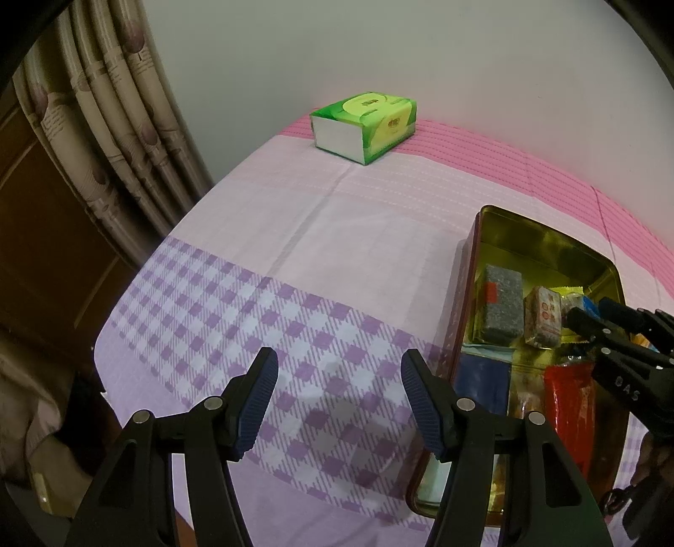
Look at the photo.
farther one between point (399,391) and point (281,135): point (281,135)
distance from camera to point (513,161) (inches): 12.1
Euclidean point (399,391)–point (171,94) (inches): 38.5
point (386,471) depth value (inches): 5.4
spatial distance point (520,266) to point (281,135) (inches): 16.1
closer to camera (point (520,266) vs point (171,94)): point (520,266)
